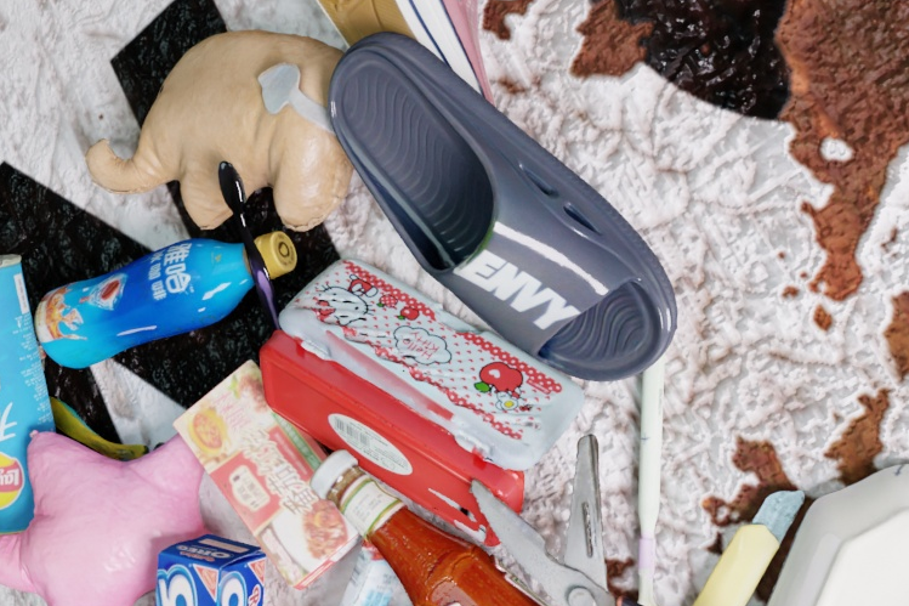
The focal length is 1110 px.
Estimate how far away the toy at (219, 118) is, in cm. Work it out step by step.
Edge pixels: (86, 164), (352, 165)
Actual size across the view ≈ 18.8 cm
Size in pixels = √((352 - 86)² + (165 - 164)²) = 266 px
Distance from the camera = focal length × actual size / size in pixels = 1110 × 18.8 / 266 = 78.5 cm
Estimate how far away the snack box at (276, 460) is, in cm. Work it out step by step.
Edge pixels: (212, 389), (337, 562)
Actual size across the view ≈ 15.0 cm
Size in pixels = √((337 - 212)² + (562 - 389)²) = 213 px
Distance from the camera = focal length × actual size / size in pixels = 1110 × 15.0 / 213 = 78.2 cm
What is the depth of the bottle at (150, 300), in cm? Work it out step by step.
Edge pixels: (37, 336), (295, 247)
Actual size across the view ≈ 20.2 cm
Size in pixels = √((295 - 37)² + (336 - 247)²) = 273 px
Distance from the camera = focal length × actual size / size in pixels = 1110 × 20.2 / 273 = 82.1 cm
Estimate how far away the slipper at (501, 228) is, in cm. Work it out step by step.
Edge pixels: (331, 76), (660, 358)
Actual size across the view ≈ 25.7 cm
Size in pixels = √((660 - 331)² + (358 - 76)²) = 433 px
Distance from the camera = focal length × actual size / size in pixels = 1110 × 25.7 / 433 = 65.9 cm
